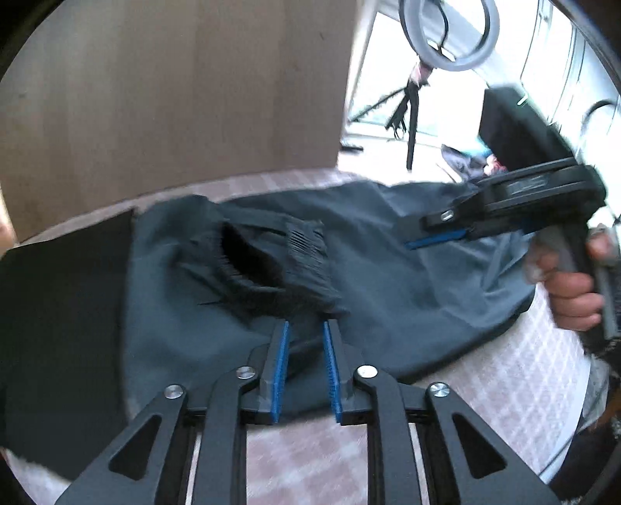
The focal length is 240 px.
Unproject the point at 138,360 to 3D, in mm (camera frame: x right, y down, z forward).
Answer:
(-132, 76, 138)

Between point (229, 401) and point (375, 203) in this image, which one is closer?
point (229, 401)

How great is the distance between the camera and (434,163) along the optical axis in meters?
0.53

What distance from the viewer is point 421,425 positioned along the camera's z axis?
6.1 centimetres

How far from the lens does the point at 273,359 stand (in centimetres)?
8.4

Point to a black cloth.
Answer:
(58, 330)

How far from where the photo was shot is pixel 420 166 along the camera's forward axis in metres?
0.49

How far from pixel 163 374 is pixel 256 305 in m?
0.10

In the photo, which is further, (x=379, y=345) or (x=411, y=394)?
(x=379, y=345)

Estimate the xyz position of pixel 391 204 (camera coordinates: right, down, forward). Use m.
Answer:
(0.113, -0.078, 0.305)

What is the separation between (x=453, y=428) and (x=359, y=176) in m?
0.40

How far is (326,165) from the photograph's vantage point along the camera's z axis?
39.1 cm

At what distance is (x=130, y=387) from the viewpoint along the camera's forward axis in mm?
128

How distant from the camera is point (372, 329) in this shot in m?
0.20

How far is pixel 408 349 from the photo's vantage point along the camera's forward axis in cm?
18.9

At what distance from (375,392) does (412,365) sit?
139 mm

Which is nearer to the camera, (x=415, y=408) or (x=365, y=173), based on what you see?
(x=415, y=408)

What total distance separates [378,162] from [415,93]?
7.42 inches
